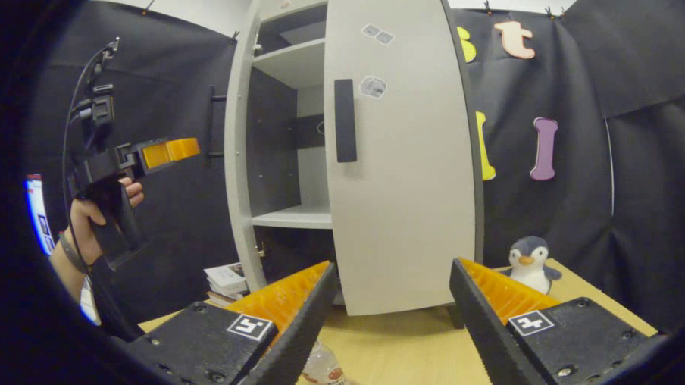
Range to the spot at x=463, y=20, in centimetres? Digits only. 76.0
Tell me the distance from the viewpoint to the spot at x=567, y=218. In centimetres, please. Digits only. 69.9
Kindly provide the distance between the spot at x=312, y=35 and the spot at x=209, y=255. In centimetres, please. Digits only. 88.9
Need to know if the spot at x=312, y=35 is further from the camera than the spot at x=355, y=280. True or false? True
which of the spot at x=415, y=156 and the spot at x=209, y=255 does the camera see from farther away spot at x=209, y=255
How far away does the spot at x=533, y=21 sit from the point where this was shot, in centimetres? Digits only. 59.1
